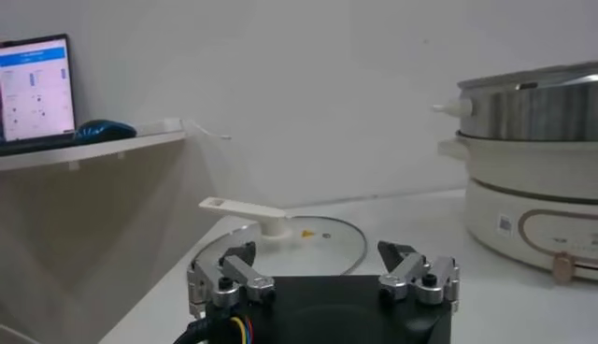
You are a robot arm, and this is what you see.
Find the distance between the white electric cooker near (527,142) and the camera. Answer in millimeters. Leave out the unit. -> 322
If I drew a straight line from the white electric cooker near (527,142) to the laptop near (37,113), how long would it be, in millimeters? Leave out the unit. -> 913
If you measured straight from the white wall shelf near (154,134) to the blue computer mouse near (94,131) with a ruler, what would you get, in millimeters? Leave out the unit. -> 153
